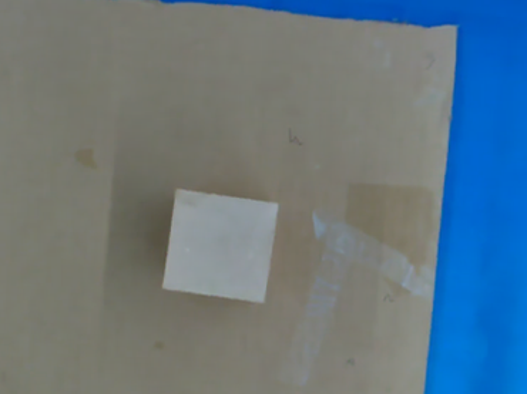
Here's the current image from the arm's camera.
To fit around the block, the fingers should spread 58 millimetres.
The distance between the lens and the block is 368 millimetres.
